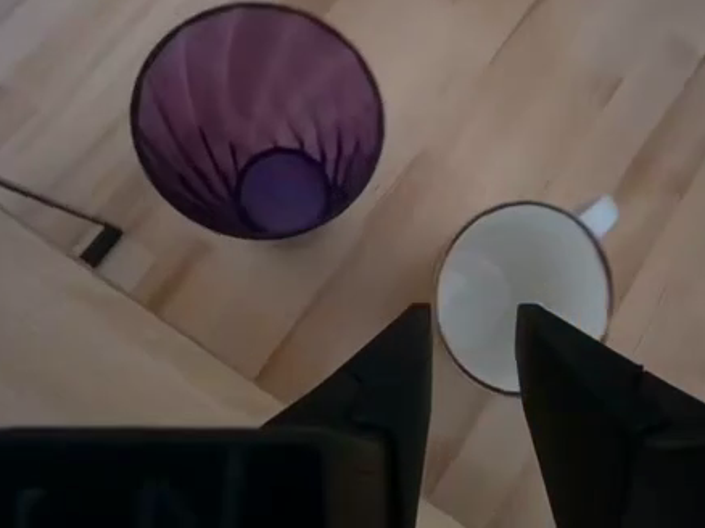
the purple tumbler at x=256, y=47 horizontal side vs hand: Left
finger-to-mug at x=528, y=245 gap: 6 inches
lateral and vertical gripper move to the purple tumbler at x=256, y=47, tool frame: 3 inches left; 2 inches up
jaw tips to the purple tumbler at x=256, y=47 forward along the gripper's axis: 5 inches
